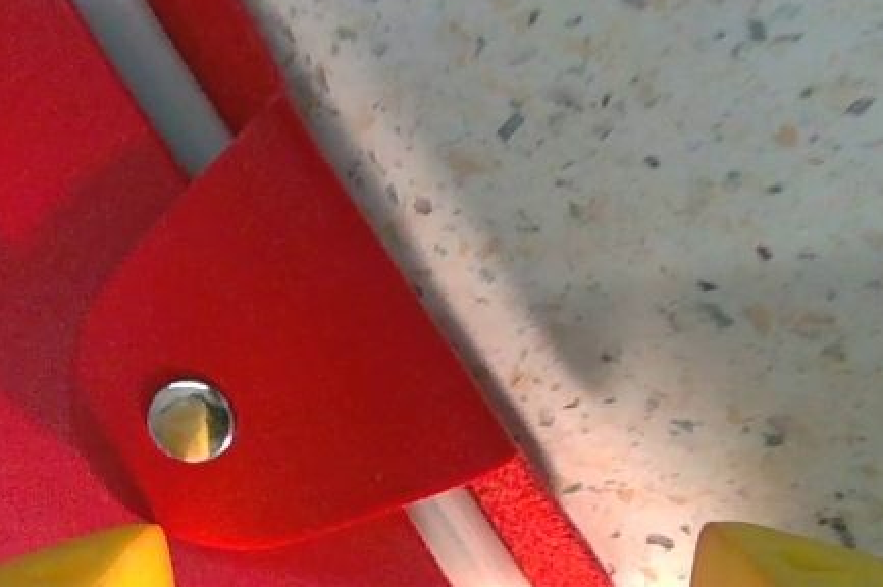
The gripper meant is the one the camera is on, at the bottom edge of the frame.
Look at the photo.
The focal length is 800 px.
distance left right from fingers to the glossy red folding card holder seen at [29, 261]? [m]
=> 0.049m to the left
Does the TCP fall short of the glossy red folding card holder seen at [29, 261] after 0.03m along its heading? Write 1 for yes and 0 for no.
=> 0
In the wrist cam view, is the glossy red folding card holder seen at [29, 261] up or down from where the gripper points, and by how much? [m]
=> 0.030m up
